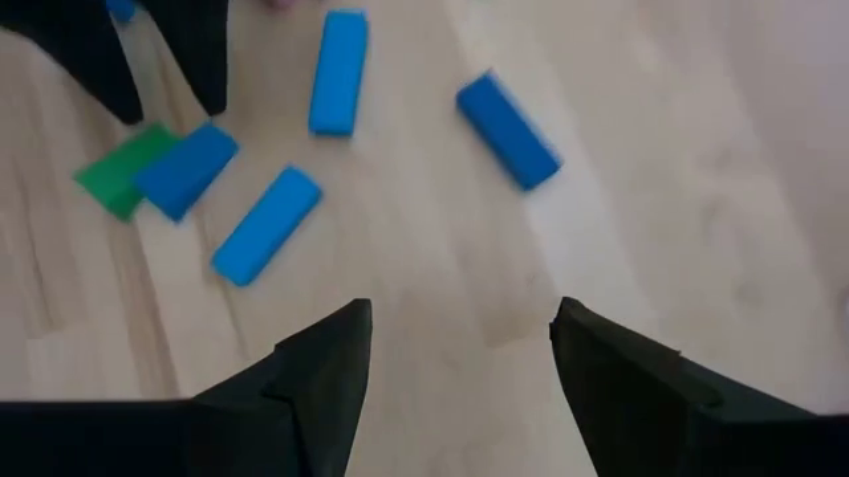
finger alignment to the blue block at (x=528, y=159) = right by 0.048 metres, up by 0.013 metres
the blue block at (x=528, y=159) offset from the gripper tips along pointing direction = 0.151 metres
